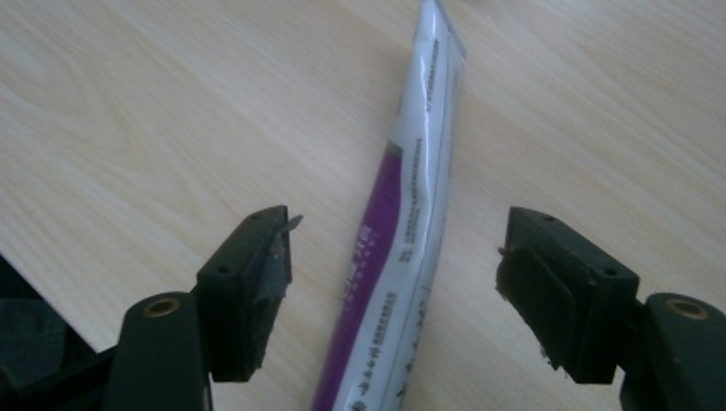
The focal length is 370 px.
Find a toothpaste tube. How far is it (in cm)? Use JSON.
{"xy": [372, 351], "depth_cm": 11.8}
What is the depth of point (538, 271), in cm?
8.3
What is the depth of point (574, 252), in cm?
7.4
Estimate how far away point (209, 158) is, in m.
0.17
